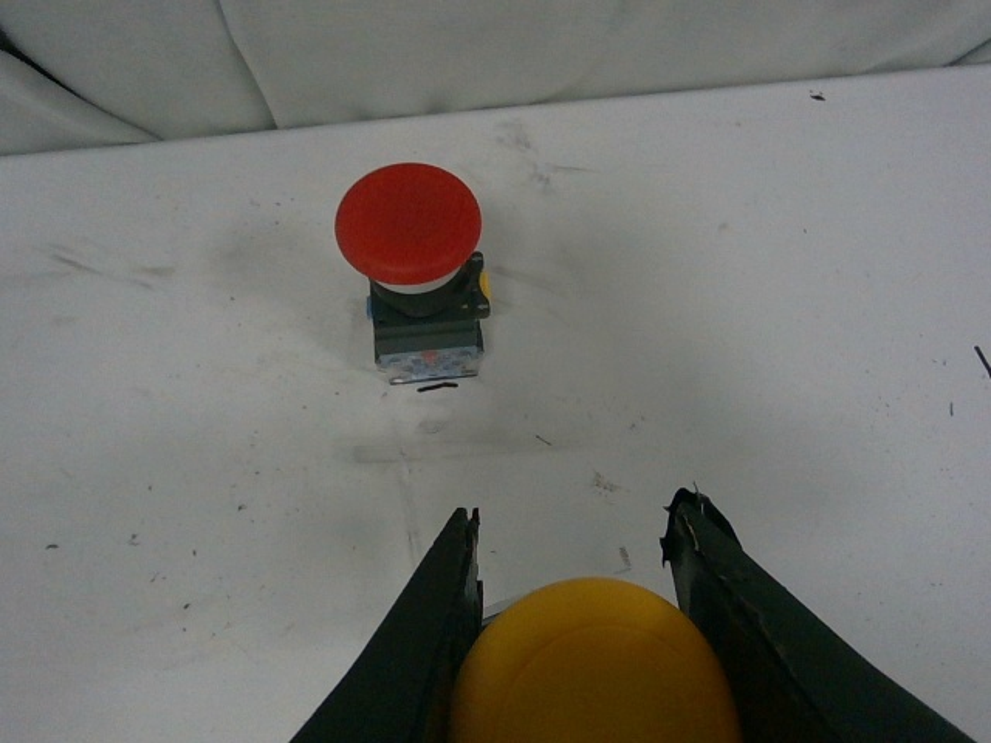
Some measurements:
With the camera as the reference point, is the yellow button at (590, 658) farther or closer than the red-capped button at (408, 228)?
Closer.
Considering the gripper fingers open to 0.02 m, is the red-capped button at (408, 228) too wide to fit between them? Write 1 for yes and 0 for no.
1
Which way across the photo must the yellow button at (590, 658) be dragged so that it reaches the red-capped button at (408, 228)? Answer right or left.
Left.
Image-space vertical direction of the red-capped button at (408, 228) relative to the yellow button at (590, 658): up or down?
Up.
